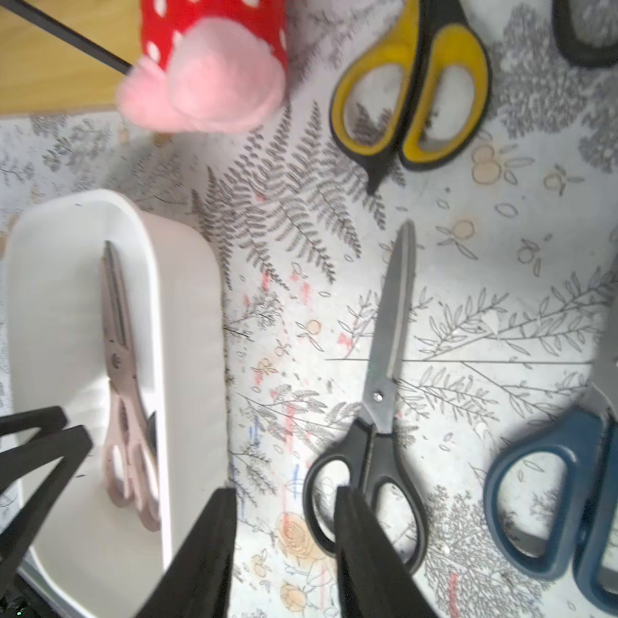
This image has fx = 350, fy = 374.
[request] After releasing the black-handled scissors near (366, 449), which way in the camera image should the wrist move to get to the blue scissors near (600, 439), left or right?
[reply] right
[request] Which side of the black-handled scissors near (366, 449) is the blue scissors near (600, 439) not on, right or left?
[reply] left
